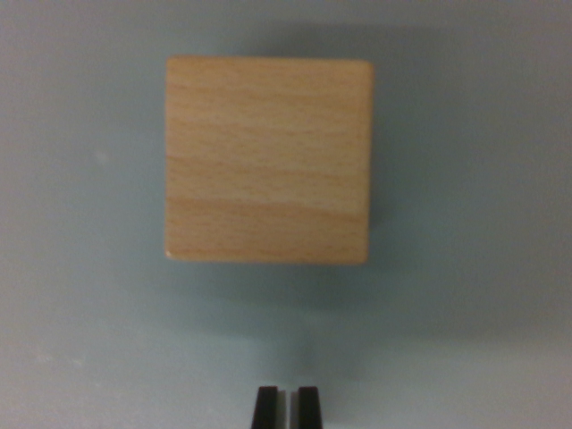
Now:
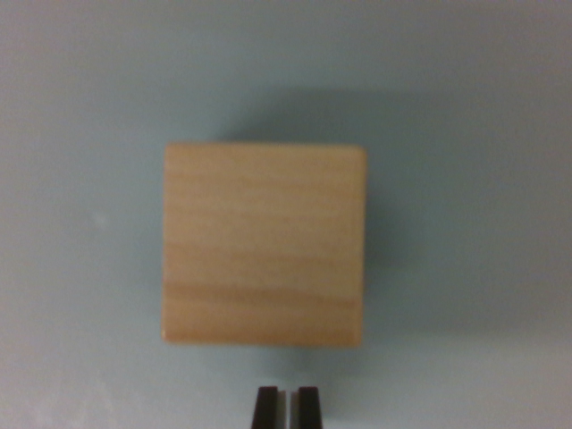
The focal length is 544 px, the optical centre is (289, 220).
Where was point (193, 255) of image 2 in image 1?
[196, 169]
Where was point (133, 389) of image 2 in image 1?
[135, 326]
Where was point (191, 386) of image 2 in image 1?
[193, 323]
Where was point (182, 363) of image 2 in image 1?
[184, 300]
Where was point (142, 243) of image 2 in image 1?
[143, 179]
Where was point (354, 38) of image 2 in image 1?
out of view
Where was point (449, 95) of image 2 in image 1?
[454, 28]
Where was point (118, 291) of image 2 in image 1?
[119, 228]
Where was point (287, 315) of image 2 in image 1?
[291, 232]
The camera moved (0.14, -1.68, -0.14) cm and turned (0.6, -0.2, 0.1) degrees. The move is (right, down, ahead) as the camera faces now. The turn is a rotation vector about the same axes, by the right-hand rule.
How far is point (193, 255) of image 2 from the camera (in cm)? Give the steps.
In image 1: (196, 169)
Lens distortion: small
With the camera's turn undone = (196, 169) rotated by (-0.6, 0.2, -0.1) degrees = (198, 175)
Disparity in y = 175 - 255 = -80 px
Pixels from centre = 175 - 220 = -45 px
Depth = (focal length * move down - pixels from centre * move ahead) / disparity = (544 * (-1.68) - (-45) * (-0.14)) / (-80) = (-913.92 - 6.3) / (-80) = -920.22 / (-80) = 11.5 cm
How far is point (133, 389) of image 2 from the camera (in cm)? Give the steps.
In image 1: (135, 326)
Lens distortion: small
With the camera's turn undone = (135, 326) rotated by (-0.6, 0.2, -0.1) degrees = (137, 332)
Disparity in y = 332 - 389 = -57 px
Pixels from centre = 332 - 220 = 112 px
Depth = (focal length * move down - pixels from centre * move ahead) / disparity = (544 * (-1.68) - 112 * (-0.14)) / (-57) = (-913.92 - (-15.68)) / (-57) = -898.24 / (-57) = 15.8 cm
